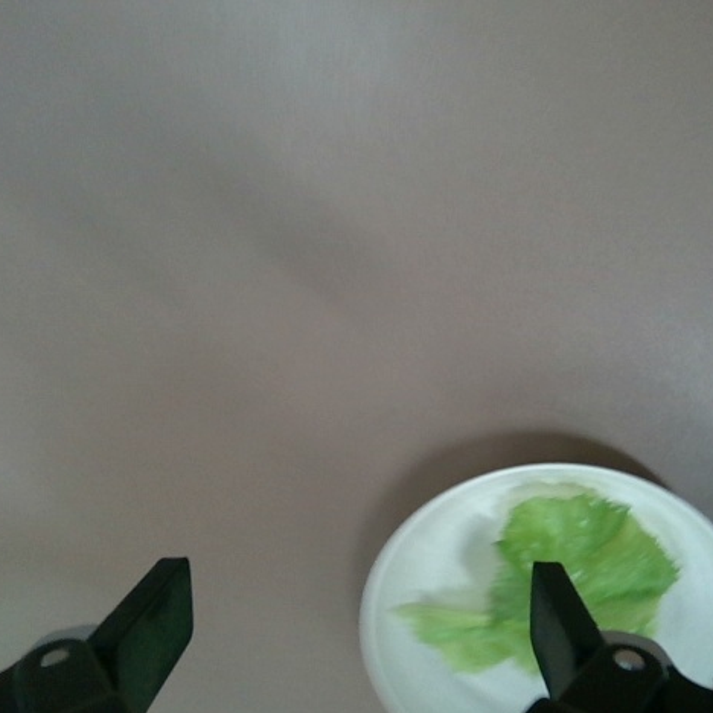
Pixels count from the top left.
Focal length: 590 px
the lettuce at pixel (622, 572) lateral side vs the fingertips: Right.
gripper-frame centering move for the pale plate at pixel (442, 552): 4cm to the right, then 7cm down.
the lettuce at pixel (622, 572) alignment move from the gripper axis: 14cm to the right, then 7cm down.
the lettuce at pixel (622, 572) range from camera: 35cm.
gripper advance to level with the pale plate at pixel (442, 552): 20cm.
